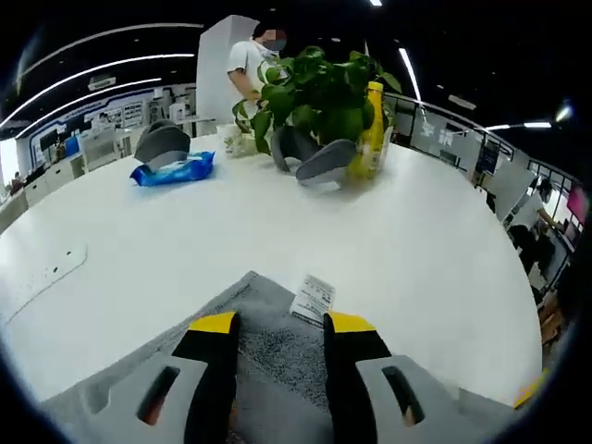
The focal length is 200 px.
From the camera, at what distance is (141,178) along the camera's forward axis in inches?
11.53

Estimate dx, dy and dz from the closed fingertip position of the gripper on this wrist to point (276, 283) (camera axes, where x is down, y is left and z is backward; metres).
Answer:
(-0.004, 0.008, -0.028)

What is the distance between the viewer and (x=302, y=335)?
0.115 meters

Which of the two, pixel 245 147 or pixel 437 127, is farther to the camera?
pixel 437 127

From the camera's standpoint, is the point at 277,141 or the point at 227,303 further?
the point at 277,141

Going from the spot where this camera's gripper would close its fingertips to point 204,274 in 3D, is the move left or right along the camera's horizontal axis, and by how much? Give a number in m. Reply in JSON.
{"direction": "left", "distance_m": 0.069}

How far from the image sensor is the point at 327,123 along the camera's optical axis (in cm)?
32.0

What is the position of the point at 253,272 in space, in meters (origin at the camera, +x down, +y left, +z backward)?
(0.040, 0.030, -0.160)

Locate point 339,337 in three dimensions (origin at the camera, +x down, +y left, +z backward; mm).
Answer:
(46, -21, -70)

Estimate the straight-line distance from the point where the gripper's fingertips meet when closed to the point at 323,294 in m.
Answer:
0.036

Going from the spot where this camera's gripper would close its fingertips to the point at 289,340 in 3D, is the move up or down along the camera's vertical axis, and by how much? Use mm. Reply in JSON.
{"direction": "down", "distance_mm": 24}

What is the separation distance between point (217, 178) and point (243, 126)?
0.148 meters

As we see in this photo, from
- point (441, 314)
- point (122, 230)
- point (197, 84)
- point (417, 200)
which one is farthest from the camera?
point (197, 84)

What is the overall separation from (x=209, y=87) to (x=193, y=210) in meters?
3.349

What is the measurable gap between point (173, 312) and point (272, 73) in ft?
1.681

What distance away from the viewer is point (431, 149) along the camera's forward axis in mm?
5054

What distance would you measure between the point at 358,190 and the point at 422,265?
192mm

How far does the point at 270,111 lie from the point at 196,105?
3528mm

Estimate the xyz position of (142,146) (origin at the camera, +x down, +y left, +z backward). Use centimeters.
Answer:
(-13.6, 25.3, -24.9)

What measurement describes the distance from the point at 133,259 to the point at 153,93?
22.366 ft

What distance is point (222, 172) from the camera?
363 mm

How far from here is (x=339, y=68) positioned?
0.268 meters

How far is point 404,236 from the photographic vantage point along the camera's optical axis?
220 millimetres

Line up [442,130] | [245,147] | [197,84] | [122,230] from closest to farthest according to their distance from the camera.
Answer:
[122,230] → [245,147] → [197,84] → [442,130]

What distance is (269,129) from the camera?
1.194ft

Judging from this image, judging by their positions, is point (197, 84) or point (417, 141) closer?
point (197, 84)

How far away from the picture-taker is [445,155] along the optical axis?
4.755m
